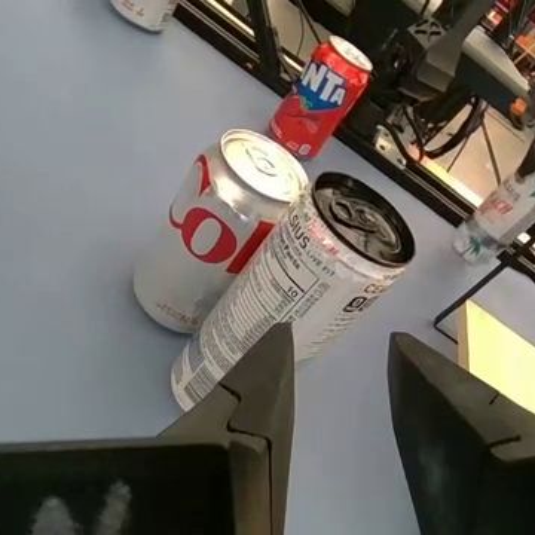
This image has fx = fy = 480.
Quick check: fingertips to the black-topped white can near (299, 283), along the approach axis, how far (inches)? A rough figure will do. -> 4 inches
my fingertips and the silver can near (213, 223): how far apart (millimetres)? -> 159 millimetres
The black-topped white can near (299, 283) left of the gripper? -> Yes
